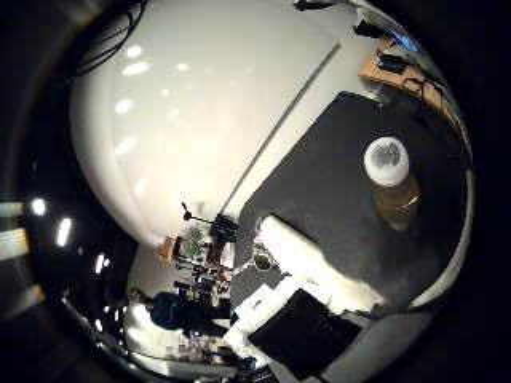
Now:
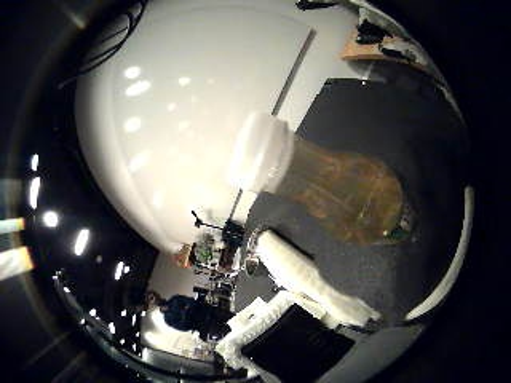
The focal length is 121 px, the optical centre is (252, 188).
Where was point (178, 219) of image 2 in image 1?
[161, 210]
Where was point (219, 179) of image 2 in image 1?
[218, 171]
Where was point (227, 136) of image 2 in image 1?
[235, 127]
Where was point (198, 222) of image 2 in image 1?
[188, 215]
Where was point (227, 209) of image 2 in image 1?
[217, 204]
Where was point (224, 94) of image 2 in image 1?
[241, 85]
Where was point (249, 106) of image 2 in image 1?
[265, 101]
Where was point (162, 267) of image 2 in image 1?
[142, 261]
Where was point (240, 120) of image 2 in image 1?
[252, 113]
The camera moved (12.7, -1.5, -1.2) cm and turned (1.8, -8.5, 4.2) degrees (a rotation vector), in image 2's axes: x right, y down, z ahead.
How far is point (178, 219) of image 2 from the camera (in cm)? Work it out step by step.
Same point in image 1: (161, 210)
Lens distortion: too large to triangulate
Depth ≈ 156.4 cm
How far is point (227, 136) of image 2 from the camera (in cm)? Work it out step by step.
Same point in image 1: (235, 127)
Lens distortion: small
With the camera's turn undone = (235, 127) rotated by (-1.8, 8.5, -4.2) degrees = (249, 133)
Shift in x = 249 - 227 = 22 px
Pixels from centre = 249 - 252 = -3 px
Depth = (focal length × move right - pixels from centre × move ahead) / shift = (121 × 12.7 - (-3) × (-1.2)) / 22 = (1536.7 - 3.6) / 22 = 1533.1 / 22 = 69.7 cm
